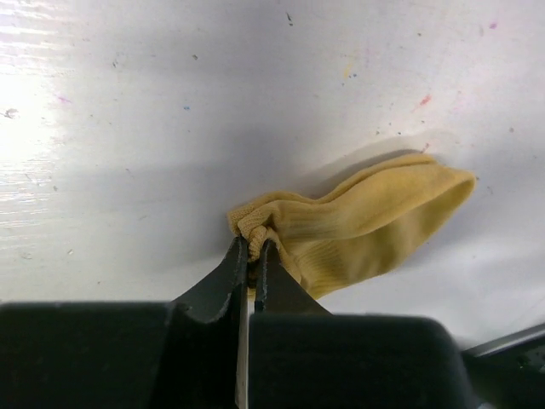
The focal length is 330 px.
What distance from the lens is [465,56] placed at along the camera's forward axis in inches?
5.93

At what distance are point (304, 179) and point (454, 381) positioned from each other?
127 millimetres

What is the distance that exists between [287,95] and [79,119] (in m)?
0.07

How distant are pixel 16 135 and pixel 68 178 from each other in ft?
0.07

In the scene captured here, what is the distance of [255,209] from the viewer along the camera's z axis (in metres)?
0.15

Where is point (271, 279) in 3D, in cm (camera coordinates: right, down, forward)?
(0.0, 2.1, 9.7)

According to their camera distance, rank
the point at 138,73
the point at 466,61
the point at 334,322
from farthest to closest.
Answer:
the point at 466,61
the point at 138,73
the point at 334,322

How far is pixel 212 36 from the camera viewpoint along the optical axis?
0.11 metres

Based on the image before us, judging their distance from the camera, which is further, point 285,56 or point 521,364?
point 521,364

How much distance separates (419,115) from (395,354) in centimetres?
15.2

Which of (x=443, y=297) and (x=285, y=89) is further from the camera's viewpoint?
(x=443, y=297)

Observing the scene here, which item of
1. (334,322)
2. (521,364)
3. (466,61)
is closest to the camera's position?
(334,322)

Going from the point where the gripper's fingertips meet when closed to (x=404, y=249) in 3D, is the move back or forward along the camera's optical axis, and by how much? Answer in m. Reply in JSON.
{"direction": "forward", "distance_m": 0.033}

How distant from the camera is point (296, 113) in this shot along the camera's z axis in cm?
13.5

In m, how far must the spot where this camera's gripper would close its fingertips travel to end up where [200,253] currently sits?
0.03

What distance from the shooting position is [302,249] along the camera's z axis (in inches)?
6.49

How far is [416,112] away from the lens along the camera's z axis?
0.16 metres

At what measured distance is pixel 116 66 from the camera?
0.10 meters

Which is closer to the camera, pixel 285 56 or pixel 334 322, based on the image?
pixel 334 322

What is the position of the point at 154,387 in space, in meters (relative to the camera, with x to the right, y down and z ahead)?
(-0.012, 0.018, 0.033)

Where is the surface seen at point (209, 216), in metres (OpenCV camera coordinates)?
(-0.027, 0.004, 0.146)

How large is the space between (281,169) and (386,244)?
2.95 inches

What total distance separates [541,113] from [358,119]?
12.6cm

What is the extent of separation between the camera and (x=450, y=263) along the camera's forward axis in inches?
9.54

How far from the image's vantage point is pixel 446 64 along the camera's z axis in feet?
0.49

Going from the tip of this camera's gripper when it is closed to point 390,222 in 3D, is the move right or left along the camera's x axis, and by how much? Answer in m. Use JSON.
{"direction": "right", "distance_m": 0.067}

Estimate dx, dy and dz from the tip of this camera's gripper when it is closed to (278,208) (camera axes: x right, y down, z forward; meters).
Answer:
(0.009, -0.017, -0.003)
